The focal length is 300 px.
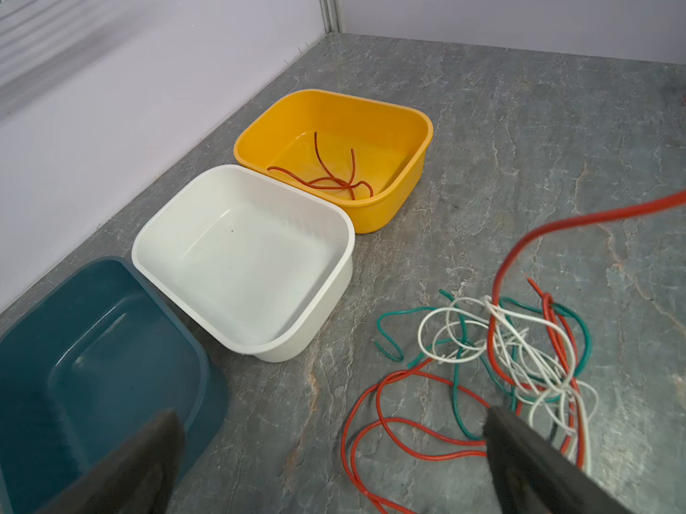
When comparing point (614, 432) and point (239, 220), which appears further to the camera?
point (239, 220)

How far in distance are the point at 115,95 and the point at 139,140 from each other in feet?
0.223

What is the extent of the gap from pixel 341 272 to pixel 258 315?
0.114 meters

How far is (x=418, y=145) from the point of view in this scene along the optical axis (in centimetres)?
38.7

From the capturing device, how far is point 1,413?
26.4cm

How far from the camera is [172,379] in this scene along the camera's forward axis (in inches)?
12.15

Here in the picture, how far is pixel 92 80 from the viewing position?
43.0 centimetres

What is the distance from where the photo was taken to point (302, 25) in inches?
27.43

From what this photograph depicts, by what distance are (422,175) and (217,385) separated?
12.99 inches

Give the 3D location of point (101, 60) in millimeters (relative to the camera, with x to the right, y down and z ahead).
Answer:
(-359, -273, 432)

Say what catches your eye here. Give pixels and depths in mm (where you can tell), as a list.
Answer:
- yellow bin (422,128): 372 mm
- separate red-orange cable (329,180)

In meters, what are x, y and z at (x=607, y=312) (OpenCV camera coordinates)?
(0.231, 0.046, 0.281)

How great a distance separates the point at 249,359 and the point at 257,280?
0.290 ft

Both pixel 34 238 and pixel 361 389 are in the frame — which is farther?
pixel 34 238

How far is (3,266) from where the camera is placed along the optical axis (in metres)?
0.421

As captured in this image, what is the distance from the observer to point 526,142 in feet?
1.337

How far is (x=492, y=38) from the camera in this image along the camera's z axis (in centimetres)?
55.5

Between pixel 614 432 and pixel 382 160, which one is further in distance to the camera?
pixel 382 160
